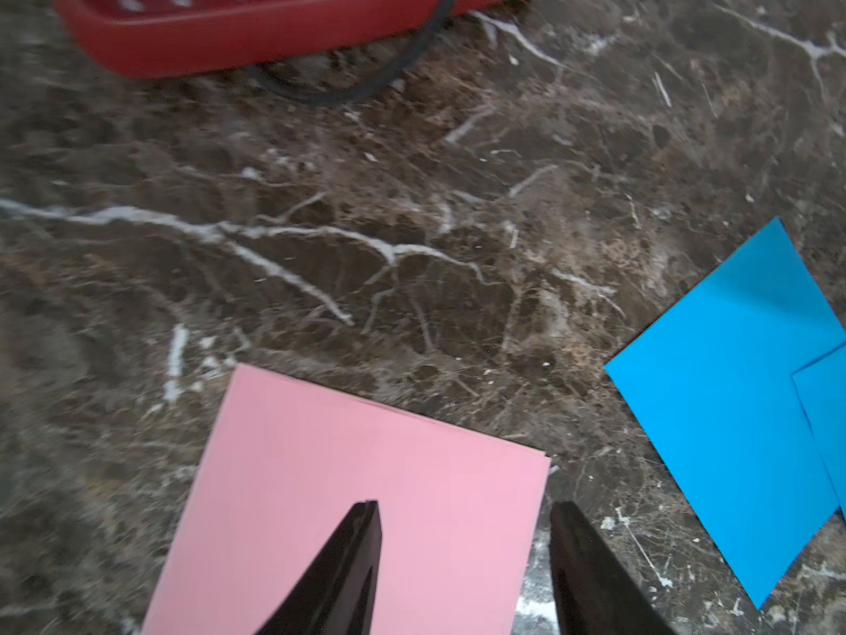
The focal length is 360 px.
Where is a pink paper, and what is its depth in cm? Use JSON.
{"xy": [310, 451], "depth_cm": 20.3}
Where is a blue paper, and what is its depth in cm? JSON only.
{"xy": [701, 375], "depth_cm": 25.4}
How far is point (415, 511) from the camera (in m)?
0.211
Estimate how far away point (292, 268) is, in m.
0.210
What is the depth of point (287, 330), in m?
0.206
